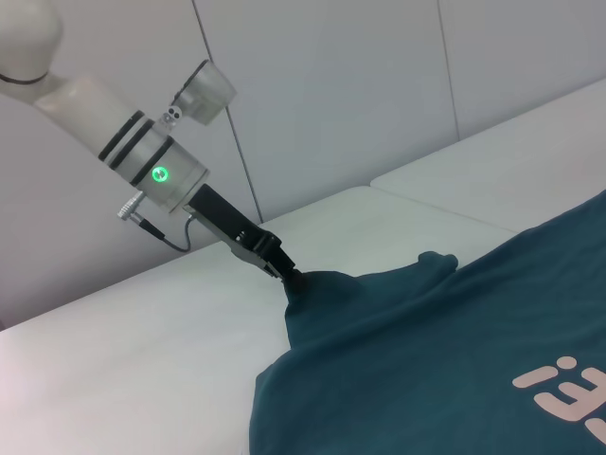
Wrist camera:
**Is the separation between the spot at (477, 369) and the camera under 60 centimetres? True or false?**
true

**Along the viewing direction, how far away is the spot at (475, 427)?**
37.1 centimetres

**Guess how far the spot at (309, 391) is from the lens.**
44.4 centimetres

